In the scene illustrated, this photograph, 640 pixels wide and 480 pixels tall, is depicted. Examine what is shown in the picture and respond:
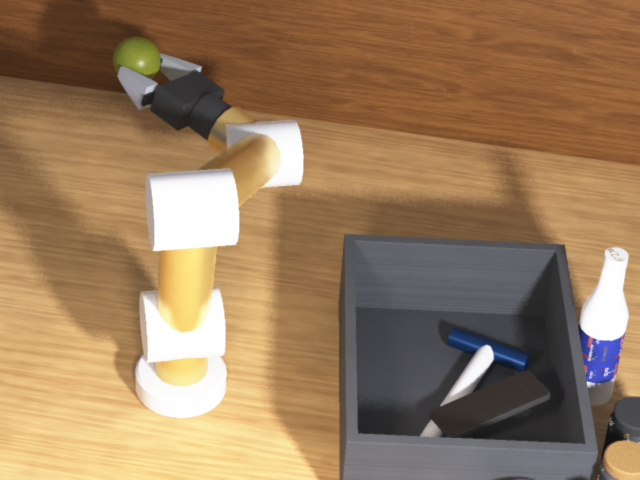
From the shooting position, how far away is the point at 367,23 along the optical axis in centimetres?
283.5

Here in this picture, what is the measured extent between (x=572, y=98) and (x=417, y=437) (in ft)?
2.678

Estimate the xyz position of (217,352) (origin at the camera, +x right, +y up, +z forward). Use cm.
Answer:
(-13.0, -14.2, 236.9)

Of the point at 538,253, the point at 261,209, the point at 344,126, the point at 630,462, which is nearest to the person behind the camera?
the point at 630,462

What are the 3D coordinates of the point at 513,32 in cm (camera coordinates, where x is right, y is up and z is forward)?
(28.9, 31.0, 280.4)

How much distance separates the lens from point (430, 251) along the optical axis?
253.7cm

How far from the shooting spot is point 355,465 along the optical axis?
7.368 feet

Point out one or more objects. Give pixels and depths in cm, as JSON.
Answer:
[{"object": "phone", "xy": [489, 405], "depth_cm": 238.1}]

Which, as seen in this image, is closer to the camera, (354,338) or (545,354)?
(354,338)

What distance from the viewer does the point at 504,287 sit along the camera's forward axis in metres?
2.575

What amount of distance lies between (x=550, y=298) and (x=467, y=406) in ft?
0.823

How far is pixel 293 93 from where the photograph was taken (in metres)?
2.934

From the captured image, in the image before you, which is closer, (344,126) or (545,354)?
(545,354)

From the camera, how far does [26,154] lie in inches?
111.78

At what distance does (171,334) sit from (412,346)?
37.2 centimetres

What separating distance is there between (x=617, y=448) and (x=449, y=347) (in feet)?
1.249

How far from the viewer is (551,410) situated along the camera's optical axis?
2.456 m

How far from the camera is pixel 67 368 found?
97.19 inches
